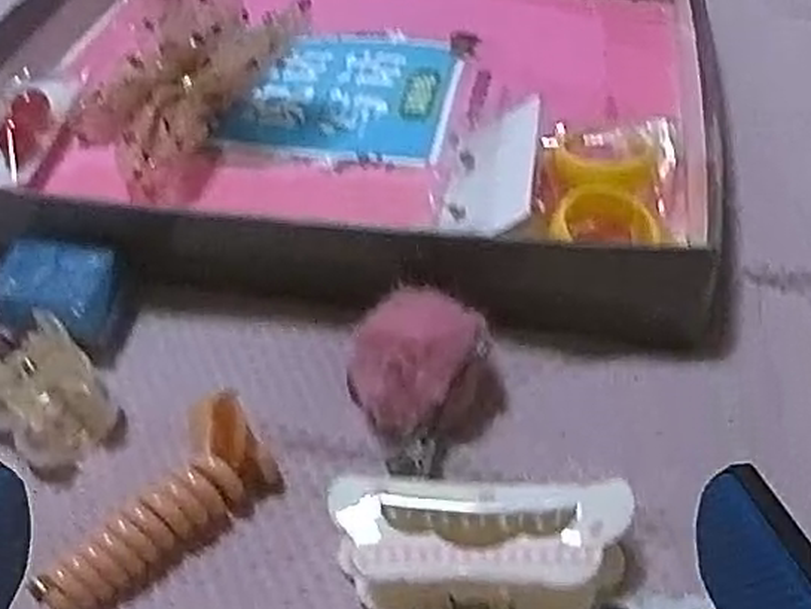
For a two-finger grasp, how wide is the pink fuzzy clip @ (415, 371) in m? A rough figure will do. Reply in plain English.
In reality, the pink fuzzy clip @ (415, 371) is 0.04 m wide.
